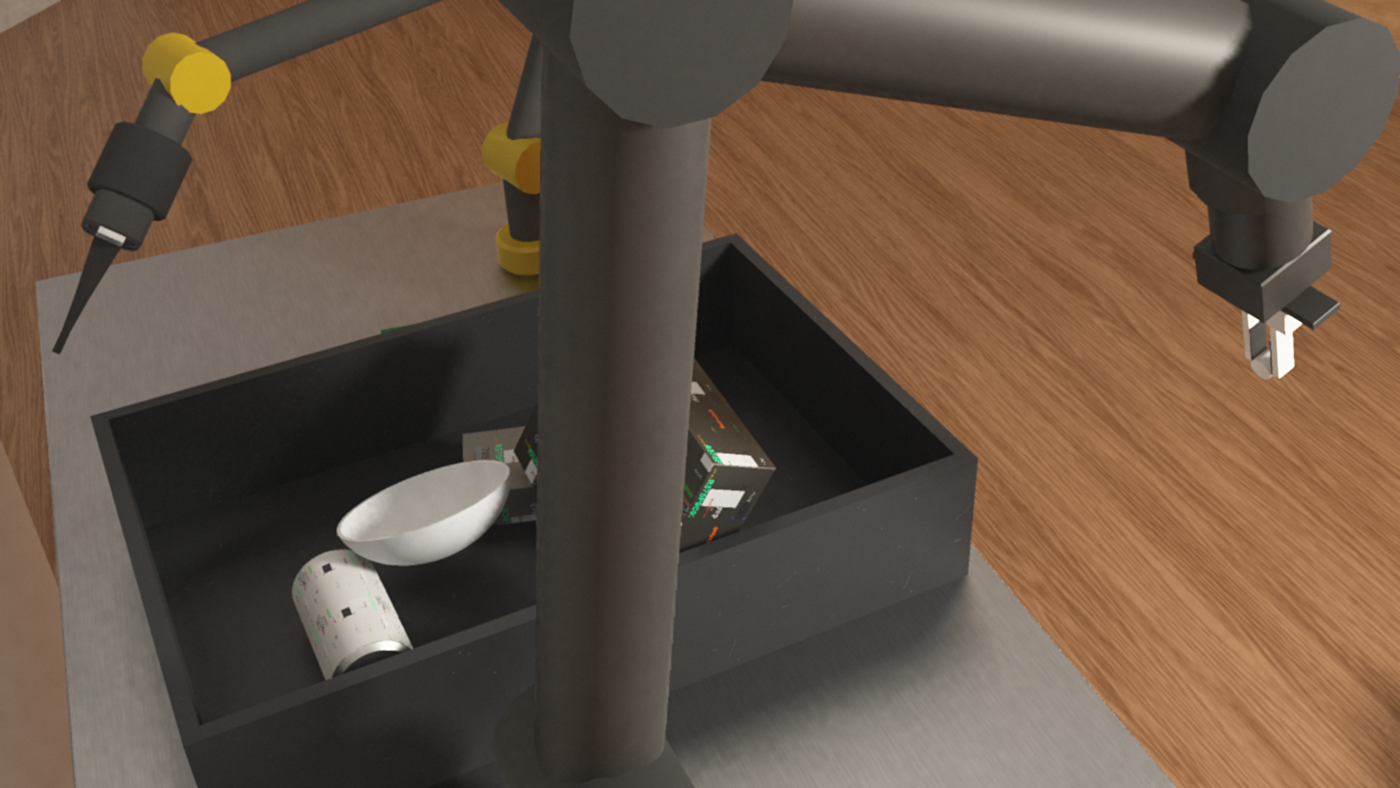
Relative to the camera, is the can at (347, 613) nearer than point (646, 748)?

no

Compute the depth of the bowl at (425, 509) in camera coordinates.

1.25 metres

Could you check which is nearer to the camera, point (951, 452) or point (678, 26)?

point (678, 26)

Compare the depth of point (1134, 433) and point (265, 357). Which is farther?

point (1134, 433)

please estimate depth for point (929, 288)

2.76 metres

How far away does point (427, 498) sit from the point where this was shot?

1.26 metres

